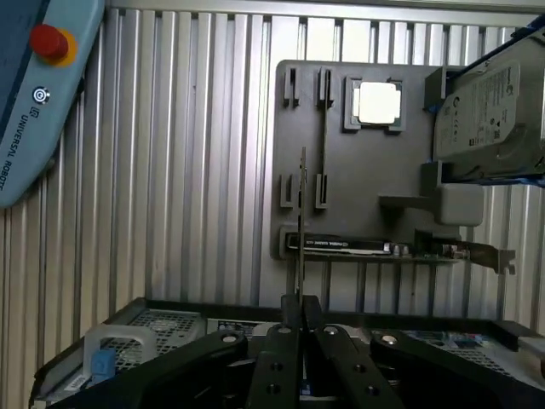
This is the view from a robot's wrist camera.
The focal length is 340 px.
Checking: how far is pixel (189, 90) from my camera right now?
37.2cm
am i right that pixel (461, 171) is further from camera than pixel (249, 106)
no
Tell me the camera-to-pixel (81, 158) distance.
36.9cm
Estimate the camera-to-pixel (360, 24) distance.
36.7cm
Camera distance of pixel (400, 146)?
36.2cm
